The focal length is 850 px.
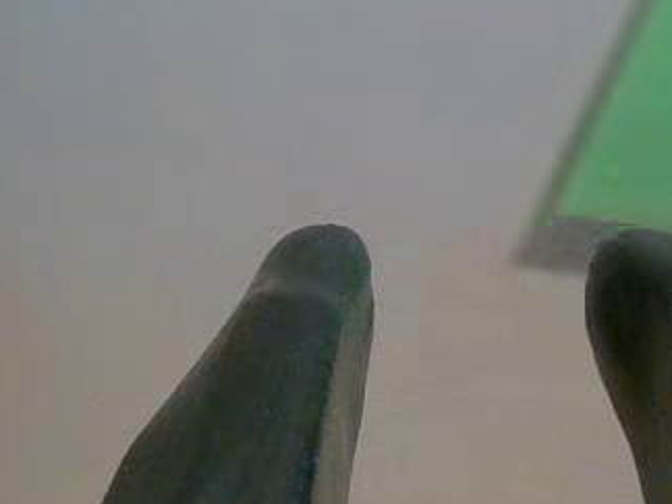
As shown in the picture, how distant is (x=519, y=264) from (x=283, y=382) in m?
0.44

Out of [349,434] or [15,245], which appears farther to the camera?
[15,245]

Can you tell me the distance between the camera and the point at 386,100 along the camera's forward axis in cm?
40.3

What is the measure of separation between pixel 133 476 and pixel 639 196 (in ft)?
1.45

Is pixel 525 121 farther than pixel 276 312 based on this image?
Yes

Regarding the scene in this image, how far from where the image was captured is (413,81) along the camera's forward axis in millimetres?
398

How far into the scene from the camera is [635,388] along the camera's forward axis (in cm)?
8.5

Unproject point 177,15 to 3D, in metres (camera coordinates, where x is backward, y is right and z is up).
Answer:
(-0.360, -0.067, 0.100)

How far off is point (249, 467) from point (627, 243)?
5.1 centimetres

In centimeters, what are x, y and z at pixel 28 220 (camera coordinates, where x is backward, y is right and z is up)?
(-42.4, -14.7, 1.6)

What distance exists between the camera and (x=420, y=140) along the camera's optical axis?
0.42 meters

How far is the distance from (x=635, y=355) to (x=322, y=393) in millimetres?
36

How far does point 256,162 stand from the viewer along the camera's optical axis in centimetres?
41.7

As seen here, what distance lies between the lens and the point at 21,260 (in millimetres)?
439

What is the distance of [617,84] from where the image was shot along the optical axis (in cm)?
41.2

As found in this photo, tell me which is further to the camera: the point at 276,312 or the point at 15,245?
the point at 15,245

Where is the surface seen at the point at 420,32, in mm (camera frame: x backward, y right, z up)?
(-380, 39, 101)

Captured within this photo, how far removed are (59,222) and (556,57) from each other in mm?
255

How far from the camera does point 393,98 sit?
0.40 metres

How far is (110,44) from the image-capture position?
1.200 feet

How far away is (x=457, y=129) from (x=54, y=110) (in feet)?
0.62
